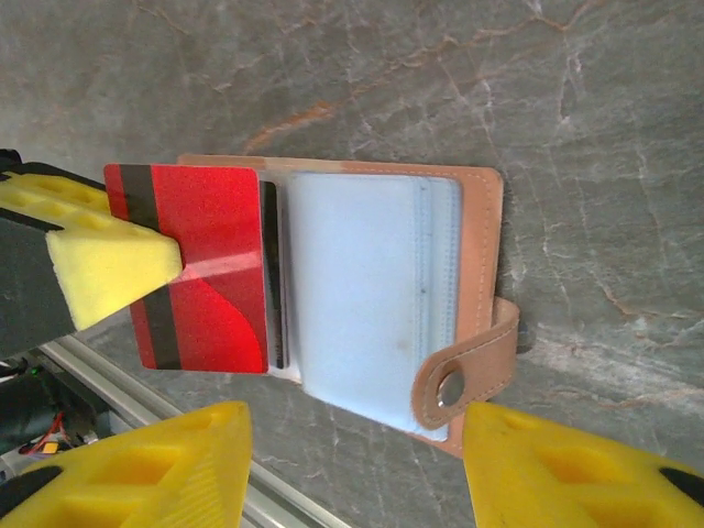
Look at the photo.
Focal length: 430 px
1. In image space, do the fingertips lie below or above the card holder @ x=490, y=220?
below
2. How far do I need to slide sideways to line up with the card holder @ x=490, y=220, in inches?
right 1.6 inches
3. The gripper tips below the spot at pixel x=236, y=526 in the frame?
no
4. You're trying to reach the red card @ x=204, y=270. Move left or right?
left
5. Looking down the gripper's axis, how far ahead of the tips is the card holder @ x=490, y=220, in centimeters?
5.4 centimeters
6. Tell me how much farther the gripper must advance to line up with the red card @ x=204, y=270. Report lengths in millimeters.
74 millimeters
